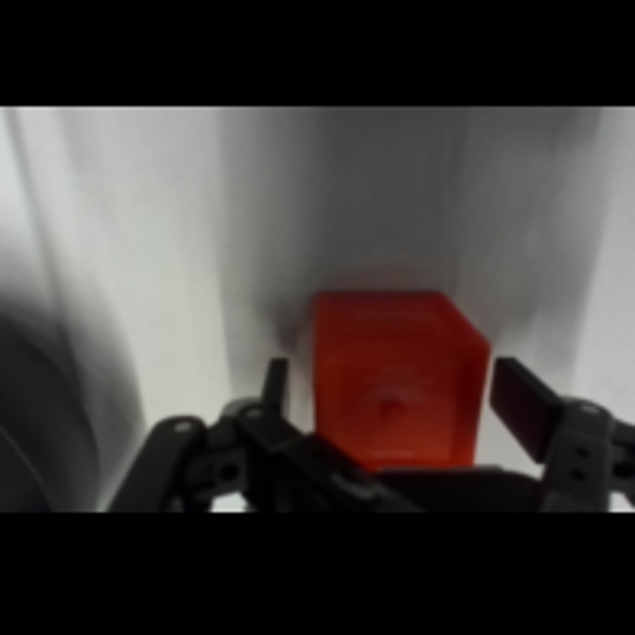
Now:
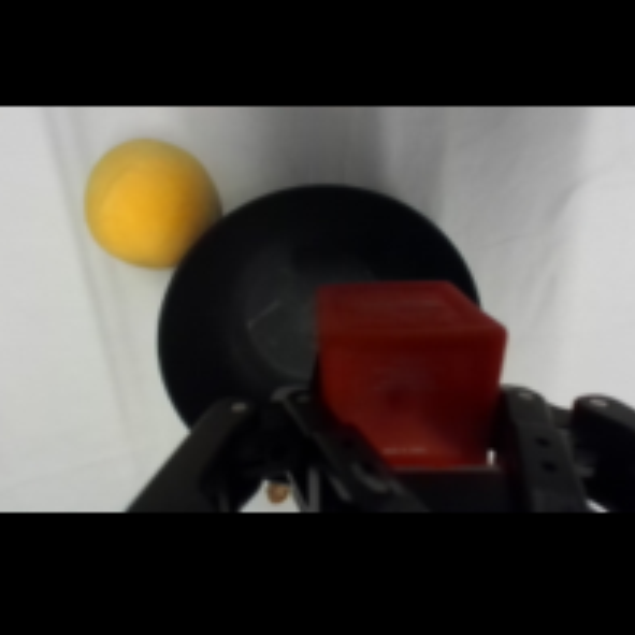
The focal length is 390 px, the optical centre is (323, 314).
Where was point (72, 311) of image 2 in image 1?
out of view
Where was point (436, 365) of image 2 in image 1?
moved
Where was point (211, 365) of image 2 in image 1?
out of view
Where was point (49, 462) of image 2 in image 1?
out of view
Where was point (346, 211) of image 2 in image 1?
out of view
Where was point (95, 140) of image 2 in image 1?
out of view
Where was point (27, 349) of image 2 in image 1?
out of view
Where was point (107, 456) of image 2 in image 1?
out of view
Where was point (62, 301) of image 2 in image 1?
out of view
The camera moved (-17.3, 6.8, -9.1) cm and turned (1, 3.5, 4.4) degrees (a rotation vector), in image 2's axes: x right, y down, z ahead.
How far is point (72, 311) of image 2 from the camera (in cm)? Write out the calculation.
Same point in image 1: out of view, so can't triangulate
Depth by eye ~ 25.6 cm
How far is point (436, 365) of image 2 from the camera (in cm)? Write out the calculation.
Same point in image 1: it moved, so can't triangulate
Depth by eye ~ 11.6 cm
